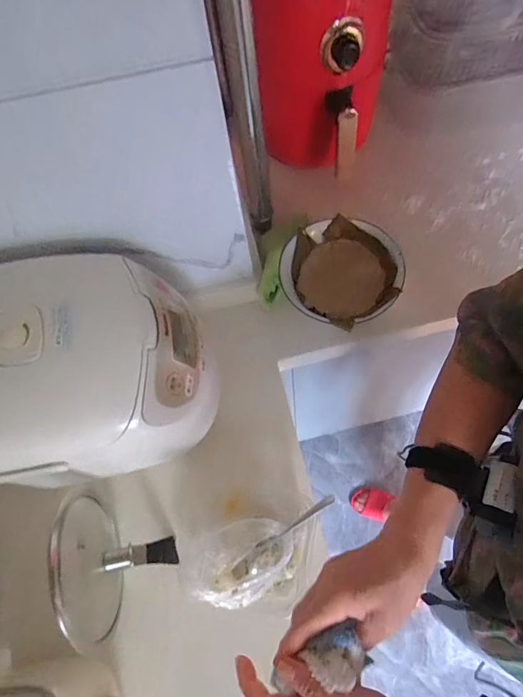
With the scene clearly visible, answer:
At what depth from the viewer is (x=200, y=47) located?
1.375ft

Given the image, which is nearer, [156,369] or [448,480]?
[448,480]

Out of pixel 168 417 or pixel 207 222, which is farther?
pixel 207 222

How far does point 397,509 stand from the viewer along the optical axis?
0.325 metres

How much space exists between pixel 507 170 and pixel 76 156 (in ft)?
2.457

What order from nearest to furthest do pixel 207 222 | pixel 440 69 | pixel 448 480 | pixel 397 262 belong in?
pixel 448 480 < pixel 207 222 < pixel 397 262 < pixel 440 69

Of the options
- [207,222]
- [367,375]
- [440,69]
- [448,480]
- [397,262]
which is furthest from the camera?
[367,375]

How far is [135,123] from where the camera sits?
47.7cm

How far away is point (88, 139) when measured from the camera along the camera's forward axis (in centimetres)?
48.6

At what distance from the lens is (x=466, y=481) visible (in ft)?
1.108

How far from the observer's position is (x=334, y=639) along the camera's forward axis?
0.291 m

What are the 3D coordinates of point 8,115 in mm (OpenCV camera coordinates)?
(-235, -208, 452)

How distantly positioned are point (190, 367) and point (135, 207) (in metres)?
0.211

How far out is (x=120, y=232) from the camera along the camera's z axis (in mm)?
584

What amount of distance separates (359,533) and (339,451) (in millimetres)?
313

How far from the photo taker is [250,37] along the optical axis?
1.798ft

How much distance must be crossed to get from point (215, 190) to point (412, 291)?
0.437 meters

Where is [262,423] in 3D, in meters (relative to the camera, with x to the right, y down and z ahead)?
(0.005, 0.126, 0.628)

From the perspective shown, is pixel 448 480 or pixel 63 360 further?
pixel 63 360

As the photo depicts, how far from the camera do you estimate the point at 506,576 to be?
320 millimetres

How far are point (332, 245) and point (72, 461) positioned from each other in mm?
532

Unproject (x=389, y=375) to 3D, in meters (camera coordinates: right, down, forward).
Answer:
(0.410, 0.104, 1.267)

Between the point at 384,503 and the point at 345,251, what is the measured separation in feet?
2.949
